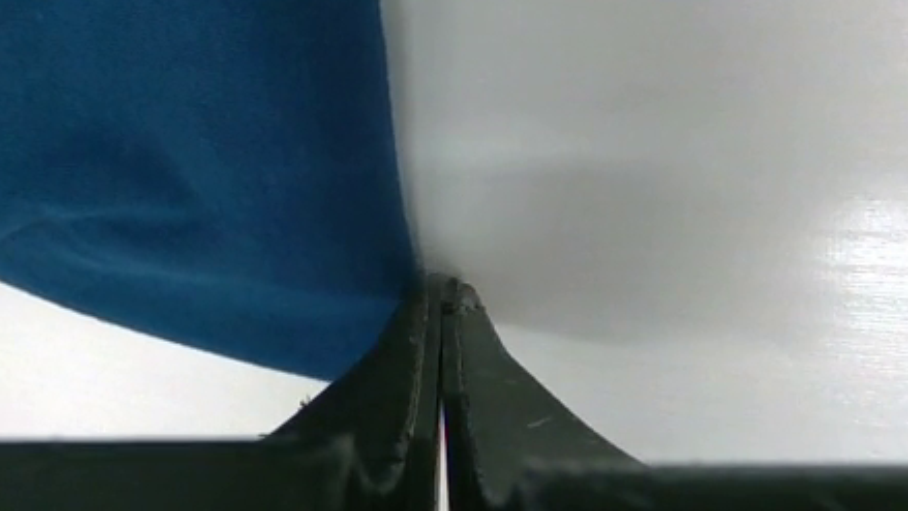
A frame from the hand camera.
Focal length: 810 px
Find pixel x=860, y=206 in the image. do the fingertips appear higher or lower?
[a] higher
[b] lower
b
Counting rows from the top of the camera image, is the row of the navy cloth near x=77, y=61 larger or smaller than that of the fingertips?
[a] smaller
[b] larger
a
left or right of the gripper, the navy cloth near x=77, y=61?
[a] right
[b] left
b
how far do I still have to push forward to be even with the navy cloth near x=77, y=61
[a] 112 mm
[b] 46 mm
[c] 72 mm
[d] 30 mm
d
